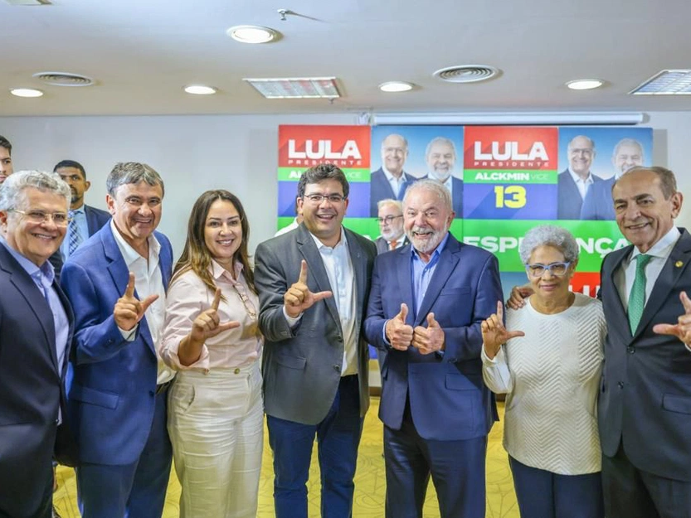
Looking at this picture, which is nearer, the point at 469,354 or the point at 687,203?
the point at 469,354

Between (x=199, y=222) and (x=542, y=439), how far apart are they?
1651 millimetres

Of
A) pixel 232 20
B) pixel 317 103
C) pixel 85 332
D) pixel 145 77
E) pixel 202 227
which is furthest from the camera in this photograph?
pixel 317 103

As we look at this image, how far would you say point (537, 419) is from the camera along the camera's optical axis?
2201 millimetres

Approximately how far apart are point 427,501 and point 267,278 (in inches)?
75.6

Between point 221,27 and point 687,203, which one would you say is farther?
point 687,203

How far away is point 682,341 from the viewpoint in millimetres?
1901

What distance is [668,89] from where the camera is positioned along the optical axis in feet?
15.7

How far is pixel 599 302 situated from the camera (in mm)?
2309

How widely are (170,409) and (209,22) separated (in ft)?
7.13

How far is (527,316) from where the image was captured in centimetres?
228

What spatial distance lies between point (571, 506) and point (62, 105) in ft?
18.4

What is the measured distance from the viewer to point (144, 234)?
86.6 inches

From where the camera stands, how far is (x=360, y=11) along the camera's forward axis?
3.00 metres

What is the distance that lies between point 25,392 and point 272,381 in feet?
3.38

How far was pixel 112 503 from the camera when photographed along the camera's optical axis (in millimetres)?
2044

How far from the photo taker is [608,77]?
4.37 meters

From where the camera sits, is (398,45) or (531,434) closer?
(531,434)

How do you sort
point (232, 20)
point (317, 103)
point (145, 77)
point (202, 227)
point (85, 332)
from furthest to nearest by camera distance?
point (317, 103), point (145, 77), point (232, 20), point (202, 227), point (85, 332)

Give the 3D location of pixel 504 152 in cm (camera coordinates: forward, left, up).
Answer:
(548, -156, 105)

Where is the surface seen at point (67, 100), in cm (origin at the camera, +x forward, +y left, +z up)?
(529, 265, 151)

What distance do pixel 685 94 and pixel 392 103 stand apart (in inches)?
102

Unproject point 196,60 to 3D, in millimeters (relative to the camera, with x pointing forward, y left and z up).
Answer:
(3974, 1068, 1418)
